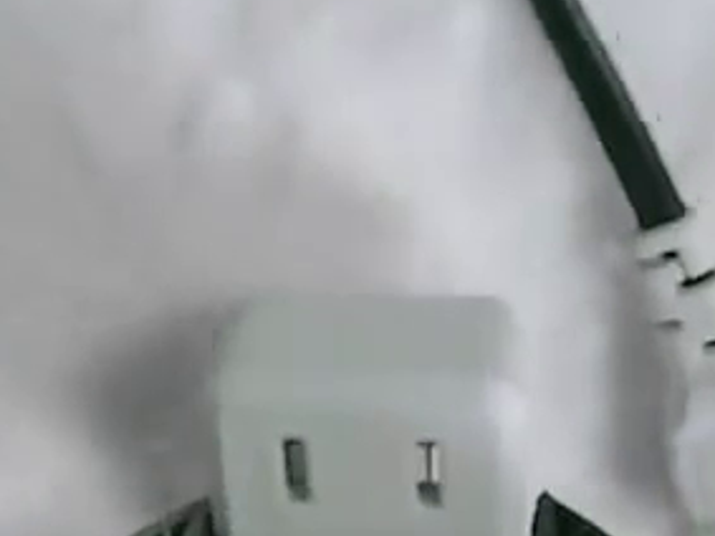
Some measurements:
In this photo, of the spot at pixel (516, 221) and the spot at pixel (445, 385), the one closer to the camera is the spot at pixel (445, 385).
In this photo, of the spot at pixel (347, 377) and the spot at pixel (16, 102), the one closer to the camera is the spot at pixel (347, 377).
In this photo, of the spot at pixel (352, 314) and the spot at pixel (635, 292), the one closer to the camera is the spot at pixel (352, 314).
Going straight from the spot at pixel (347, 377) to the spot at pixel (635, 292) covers 4.5 centimeters.
